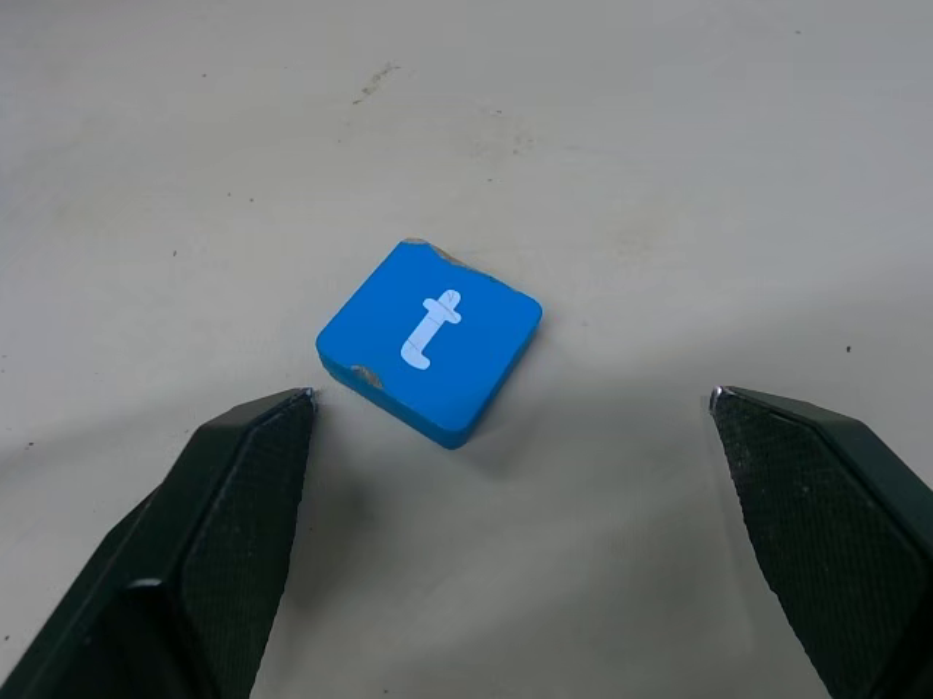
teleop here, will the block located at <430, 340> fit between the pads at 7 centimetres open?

yes

